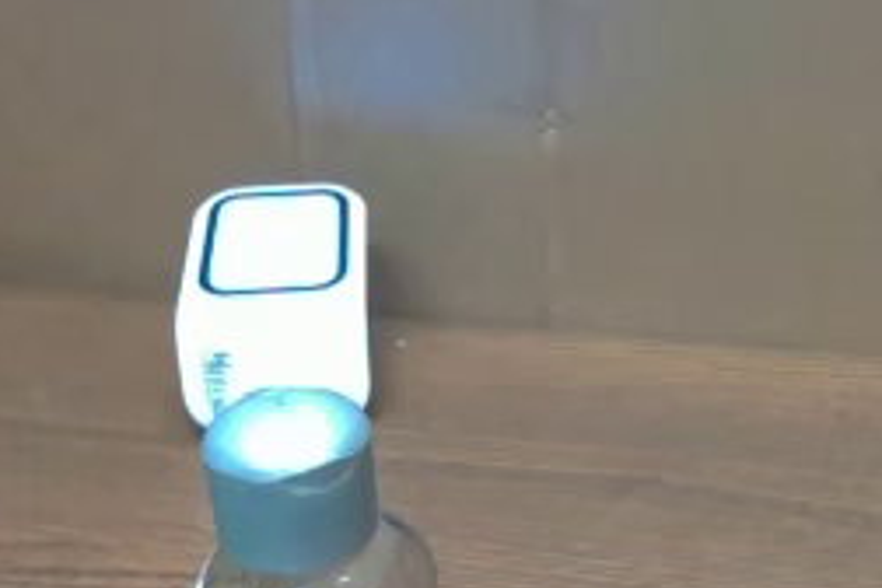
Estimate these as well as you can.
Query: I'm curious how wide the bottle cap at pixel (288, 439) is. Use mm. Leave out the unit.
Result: 30
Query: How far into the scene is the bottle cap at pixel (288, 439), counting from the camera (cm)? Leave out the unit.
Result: 20.6
